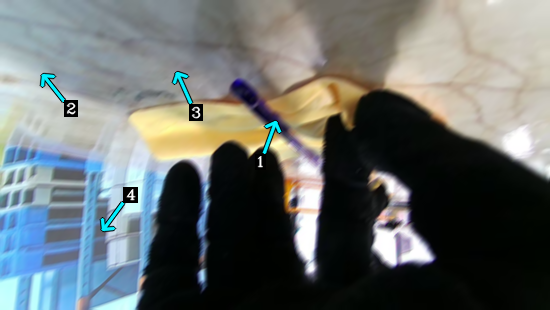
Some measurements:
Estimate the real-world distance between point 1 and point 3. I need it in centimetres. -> 4.9 cm
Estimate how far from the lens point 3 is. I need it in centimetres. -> 9.2 cm
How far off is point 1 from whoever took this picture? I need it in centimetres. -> 11.8 cm
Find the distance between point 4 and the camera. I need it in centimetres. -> 39.6 cm
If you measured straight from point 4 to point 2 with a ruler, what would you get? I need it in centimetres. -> 38.3 cm
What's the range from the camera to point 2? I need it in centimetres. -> 10.4 cm
